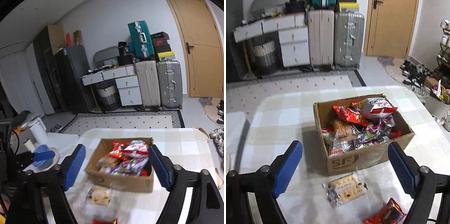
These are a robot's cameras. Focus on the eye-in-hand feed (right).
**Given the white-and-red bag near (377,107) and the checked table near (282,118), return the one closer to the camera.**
white-and-red bag

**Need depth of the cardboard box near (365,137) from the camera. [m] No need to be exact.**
0.28

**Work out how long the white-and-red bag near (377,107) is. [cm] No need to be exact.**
9

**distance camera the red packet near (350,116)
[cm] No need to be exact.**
31

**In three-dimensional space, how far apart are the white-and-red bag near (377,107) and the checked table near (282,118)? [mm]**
341

